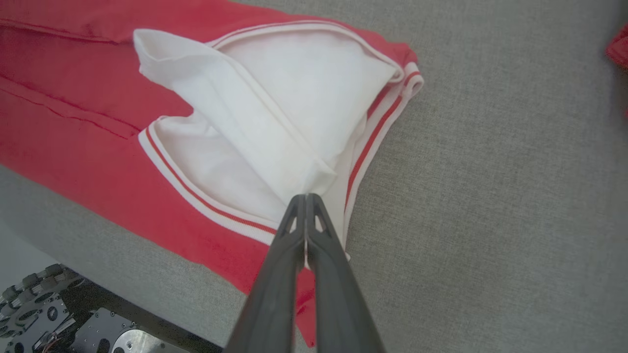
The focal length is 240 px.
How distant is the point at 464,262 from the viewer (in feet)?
0.474

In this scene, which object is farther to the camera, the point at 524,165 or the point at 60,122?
the point at 60,122

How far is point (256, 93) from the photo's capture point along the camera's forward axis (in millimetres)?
131

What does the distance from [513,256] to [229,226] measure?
0.562 ft

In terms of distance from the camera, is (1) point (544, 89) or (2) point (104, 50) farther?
(2) point (104, 50)

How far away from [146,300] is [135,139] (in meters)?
0.118

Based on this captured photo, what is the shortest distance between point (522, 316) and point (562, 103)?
13.3 cm

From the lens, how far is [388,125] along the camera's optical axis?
149 millimetres

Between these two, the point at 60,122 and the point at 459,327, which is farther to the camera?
the point at 60,122

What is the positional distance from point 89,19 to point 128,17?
37mm

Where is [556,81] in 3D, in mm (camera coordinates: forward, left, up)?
(144, -151, 71)

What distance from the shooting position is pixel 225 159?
151mm

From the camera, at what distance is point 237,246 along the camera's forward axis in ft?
0.507

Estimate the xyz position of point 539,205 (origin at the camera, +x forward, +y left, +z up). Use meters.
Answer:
(0.140, -0.135, -0.007)

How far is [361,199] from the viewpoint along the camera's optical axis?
0.153 m

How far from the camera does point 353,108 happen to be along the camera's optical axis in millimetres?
127

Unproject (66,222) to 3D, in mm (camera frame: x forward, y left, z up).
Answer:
(187, 202, -23)

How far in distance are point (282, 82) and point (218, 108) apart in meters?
0.039

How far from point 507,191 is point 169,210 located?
21.7cm

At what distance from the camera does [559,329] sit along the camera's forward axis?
13.5 cm

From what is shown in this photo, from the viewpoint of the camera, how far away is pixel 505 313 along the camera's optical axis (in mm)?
140
